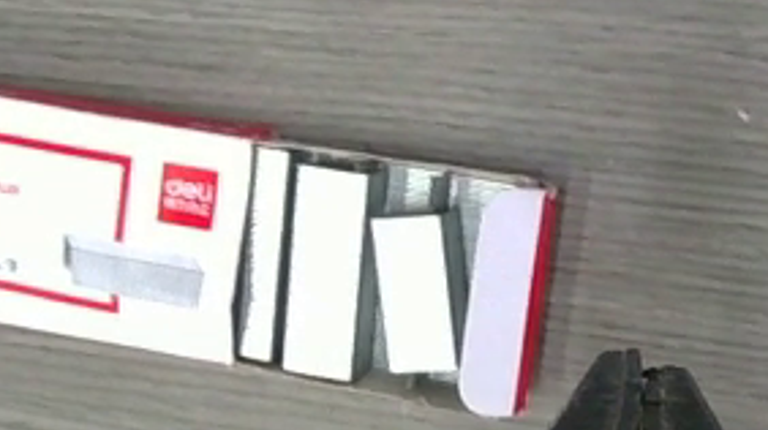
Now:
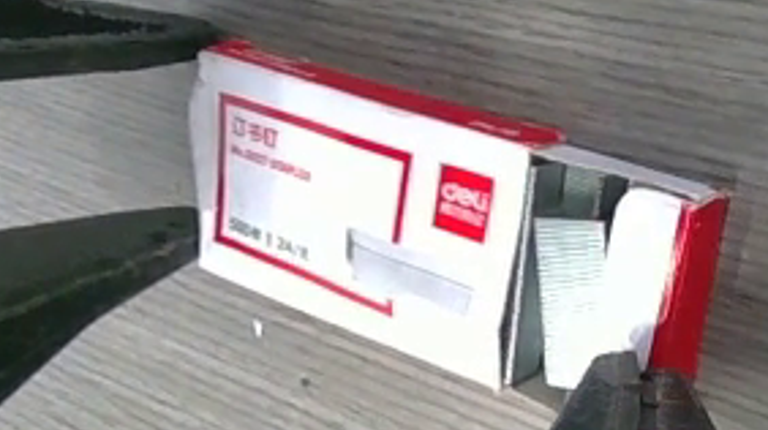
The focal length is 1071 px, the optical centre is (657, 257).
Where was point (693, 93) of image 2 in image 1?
[353, 51]
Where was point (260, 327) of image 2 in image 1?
out of view
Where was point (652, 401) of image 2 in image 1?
on the gripper
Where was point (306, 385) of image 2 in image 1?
out of view
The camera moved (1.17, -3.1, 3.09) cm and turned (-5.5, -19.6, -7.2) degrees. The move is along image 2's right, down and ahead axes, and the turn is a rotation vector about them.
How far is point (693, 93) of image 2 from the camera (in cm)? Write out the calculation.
Same point in image 1: (353, 51)
Lens distortion: small
With the camera's turn undone = (353, 51) rotated by (5.5, 19.6, 7.2) degrees = (758, -64)
Shift in y = -64 - 93 = -157 px
Pixels from centre = -64 - 257 = -321 px
Depth = (focal length × move down - pixels from centre × move ahead) / shift = (1071 × (-3.1) - (-321) × 3.09) / (-157) = (-3320.1 - (-991.89)) / (-157) = -2328.21 / (-157) = 14.8 cm
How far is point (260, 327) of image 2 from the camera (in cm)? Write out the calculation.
Same point in image 1: out of view, so can't triangulate
Depth ≈ 20.3 cm
